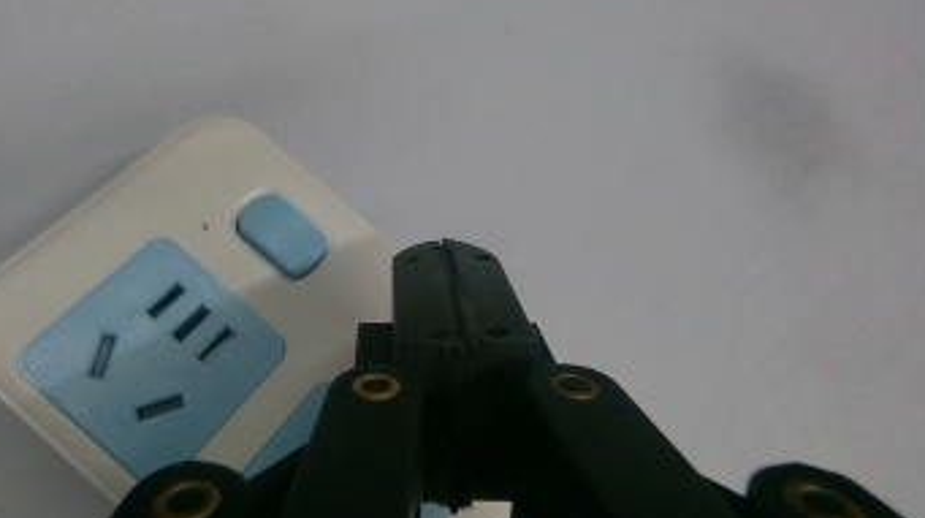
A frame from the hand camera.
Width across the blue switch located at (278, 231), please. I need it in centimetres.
1.2 centimetres or so.
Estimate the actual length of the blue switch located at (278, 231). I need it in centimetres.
Approximately 1.9 centimetres.
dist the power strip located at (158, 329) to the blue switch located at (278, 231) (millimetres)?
Around 30 millimetres.
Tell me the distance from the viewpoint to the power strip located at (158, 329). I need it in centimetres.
Close to 10.7 centimetres.
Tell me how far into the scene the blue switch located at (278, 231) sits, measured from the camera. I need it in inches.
The camera is 4.7 inches from the blue switch located at (278, 231).
